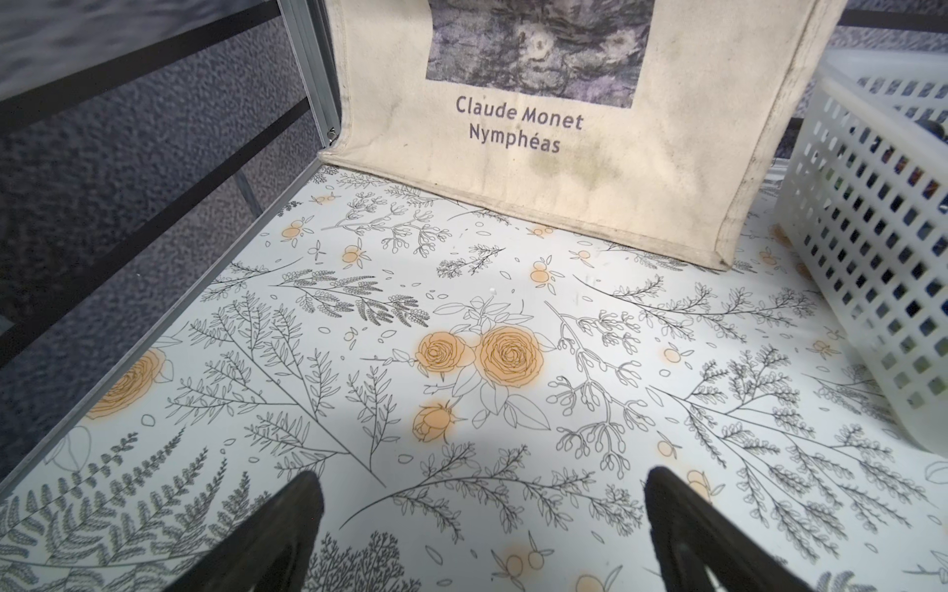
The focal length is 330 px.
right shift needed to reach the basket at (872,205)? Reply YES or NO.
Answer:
YES
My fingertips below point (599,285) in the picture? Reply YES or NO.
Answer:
YES.
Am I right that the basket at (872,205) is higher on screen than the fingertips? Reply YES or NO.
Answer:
YES.
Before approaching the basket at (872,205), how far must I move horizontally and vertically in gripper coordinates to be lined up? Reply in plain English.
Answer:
To line the gripper up with the basket at (872,205) in its own frame, it should move 214 mm right and 47 mm up.
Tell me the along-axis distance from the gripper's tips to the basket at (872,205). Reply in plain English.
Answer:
Moving straight along its axis, the tool tip reaches the level of the basket at (872,205) after 119 mm.
